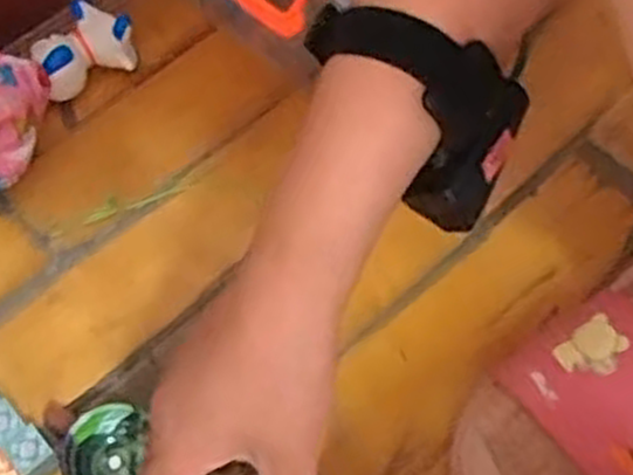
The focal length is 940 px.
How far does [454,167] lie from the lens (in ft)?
1.356

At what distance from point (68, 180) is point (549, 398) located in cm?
31.0

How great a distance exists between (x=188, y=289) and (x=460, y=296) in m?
0.157

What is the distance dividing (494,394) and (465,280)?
0.263ft

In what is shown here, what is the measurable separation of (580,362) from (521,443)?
50 mm

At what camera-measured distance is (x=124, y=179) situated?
1.946ft

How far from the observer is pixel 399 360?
0.542 m

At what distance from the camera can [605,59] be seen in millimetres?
647

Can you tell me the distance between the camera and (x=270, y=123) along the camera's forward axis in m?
0.615

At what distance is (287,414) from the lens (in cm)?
37.0

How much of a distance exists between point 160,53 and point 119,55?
41 mm

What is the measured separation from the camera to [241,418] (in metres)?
0.373

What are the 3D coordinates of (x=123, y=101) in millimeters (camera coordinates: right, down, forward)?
(-132, -93, 626)

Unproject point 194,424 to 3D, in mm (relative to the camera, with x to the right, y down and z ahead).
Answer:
(-49, 74, 379)

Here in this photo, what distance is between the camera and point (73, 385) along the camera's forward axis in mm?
527

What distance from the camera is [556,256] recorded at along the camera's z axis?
0.581 meters

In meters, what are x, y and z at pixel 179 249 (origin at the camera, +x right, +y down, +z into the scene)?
(-0.083, 0.007, 0.562)

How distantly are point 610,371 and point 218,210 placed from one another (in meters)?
0.233
